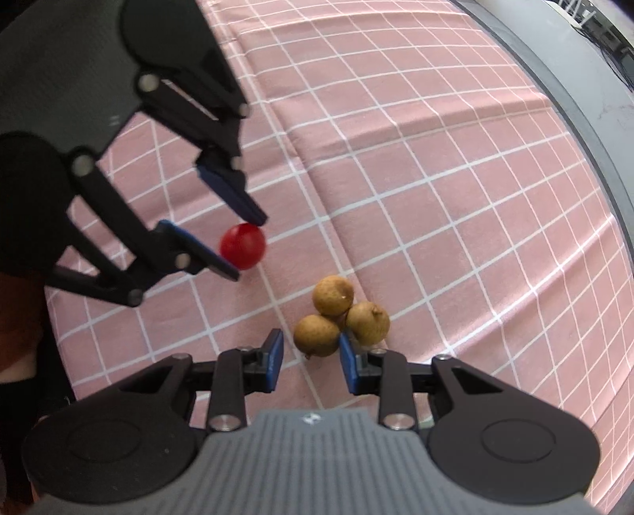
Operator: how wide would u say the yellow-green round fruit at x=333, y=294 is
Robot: 24 mm
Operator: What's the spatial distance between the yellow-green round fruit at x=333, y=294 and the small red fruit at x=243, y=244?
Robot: 59 mm
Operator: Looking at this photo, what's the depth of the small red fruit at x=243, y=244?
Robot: 168 mm
